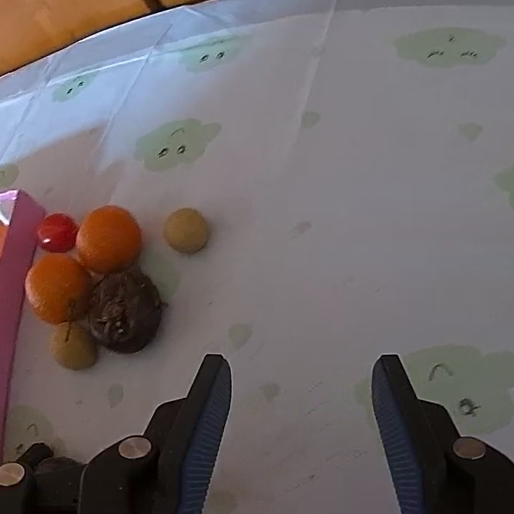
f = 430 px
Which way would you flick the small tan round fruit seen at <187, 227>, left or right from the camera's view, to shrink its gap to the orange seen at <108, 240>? left
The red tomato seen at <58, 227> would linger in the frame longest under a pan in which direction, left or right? left
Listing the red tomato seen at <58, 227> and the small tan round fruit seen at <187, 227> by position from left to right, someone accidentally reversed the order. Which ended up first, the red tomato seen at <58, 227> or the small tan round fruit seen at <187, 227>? the small tan round fruit
